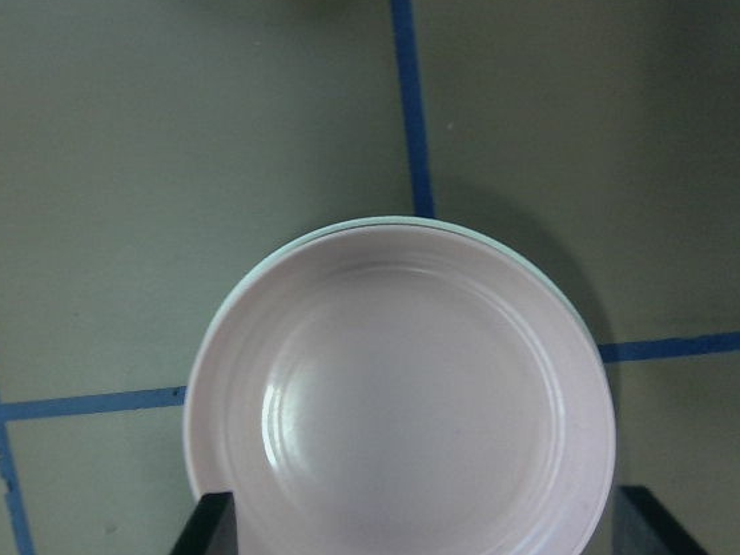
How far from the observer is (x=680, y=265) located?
304 millimetres

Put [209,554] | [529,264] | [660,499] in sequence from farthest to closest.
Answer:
[660,499], [529,264], [209,554]

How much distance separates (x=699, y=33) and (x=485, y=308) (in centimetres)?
16.2

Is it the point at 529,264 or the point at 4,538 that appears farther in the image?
the point at 4,538

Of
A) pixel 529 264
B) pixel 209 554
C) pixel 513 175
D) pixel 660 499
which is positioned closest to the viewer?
pixel 209 554

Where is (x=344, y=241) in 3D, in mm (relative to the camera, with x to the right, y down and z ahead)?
(-12, -17, 285)

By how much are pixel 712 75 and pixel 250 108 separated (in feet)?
0.721

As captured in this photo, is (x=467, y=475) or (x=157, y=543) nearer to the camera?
(x=467, y=475)

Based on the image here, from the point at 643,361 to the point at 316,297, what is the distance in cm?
16.8

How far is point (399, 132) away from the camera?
0.300 m

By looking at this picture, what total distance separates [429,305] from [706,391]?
14.9cm

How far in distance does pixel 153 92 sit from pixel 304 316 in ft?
0.432

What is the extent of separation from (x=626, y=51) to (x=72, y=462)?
0.351m

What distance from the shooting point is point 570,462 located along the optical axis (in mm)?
305

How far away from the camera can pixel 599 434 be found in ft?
0.959

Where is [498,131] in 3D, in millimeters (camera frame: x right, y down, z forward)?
(62, -71, 298)

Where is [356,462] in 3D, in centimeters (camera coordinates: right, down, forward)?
(-0.7, 9.6, 32.0)

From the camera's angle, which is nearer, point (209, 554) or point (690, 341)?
point (209, 554)

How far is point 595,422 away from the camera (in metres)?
0.293

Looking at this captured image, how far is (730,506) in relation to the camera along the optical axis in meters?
0.322

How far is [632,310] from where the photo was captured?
1.011 feet

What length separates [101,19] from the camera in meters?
0.298

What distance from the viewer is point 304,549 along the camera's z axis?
1.042 feet
